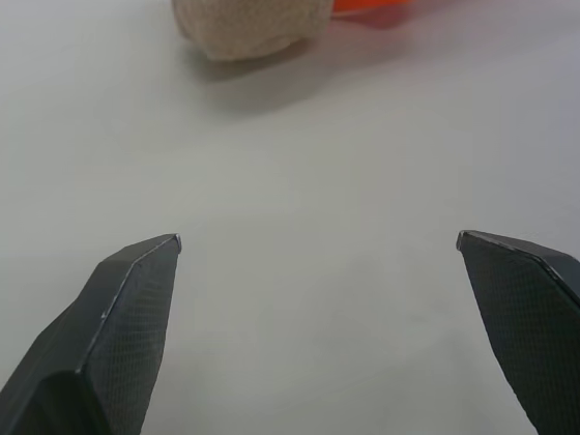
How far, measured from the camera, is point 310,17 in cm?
16.6

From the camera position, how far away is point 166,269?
0.089 m

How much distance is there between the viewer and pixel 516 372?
0.079 m

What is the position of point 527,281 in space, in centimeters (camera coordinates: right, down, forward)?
(4.4, 1.2, 7.6)

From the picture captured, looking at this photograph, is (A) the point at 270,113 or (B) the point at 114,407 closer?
(B) the point at 114,407

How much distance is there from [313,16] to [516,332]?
141mm

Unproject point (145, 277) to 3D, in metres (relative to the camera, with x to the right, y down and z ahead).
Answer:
(-0.027, 0.011, 0.076)

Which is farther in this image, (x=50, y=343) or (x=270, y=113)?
(x=270, y=113)

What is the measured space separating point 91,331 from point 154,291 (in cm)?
2.2

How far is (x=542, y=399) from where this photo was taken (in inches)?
2.83

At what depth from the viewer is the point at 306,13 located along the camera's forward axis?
0.540 ft

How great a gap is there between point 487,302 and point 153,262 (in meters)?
0.072

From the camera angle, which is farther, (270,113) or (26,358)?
(270,113)

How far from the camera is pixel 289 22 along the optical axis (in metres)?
0.165

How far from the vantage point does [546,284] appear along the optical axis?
7.1 centimetres

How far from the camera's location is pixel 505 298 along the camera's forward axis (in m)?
0.082

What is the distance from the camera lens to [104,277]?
0.069m

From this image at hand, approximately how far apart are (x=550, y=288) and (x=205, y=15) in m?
0.145

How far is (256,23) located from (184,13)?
0.029 metres

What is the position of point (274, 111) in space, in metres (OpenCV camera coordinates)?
(-0.007, -0.047, 0.179)

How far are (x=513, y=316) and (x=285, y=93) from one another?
136 millimetres
